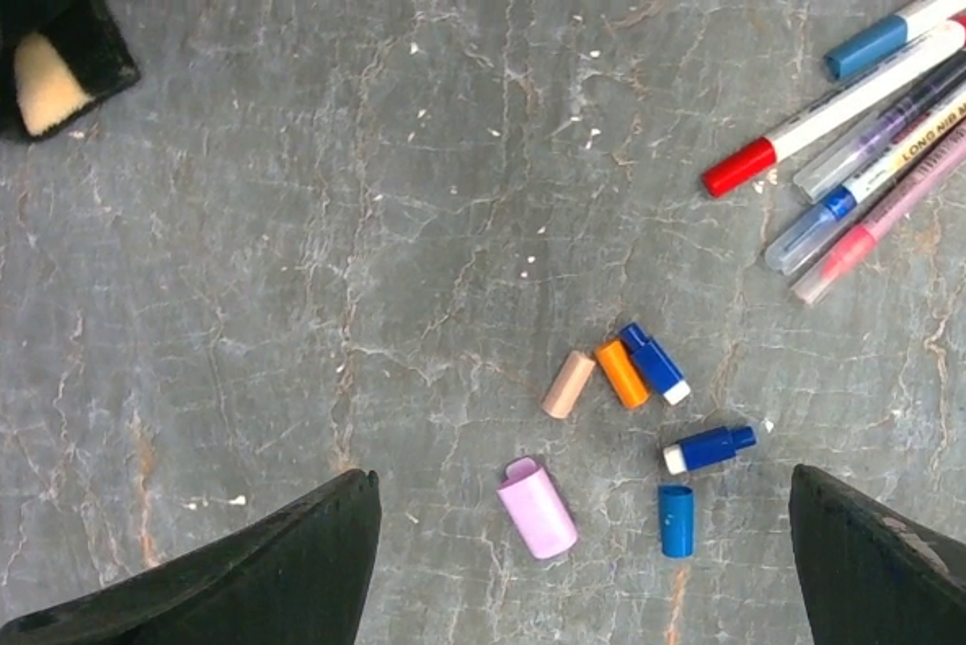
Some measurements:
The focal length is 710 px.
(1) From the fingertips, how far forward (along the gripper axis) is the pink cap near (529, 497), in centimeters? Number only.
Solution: 8.6
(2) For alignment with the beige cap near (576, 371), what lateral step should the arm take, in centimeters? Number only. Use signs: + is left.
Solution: 0.3
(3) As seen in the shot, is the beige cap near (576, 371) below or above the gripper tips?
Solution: above
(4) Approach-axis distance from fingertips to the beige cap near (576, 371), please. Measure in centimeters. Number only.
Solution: 12.7
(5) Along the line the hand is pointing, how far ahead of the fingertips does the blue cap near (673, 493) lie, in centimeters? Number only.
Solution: 8.8
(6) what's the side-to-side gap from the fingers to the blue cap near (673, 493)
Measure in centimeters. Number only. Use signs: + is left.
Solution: -4.0
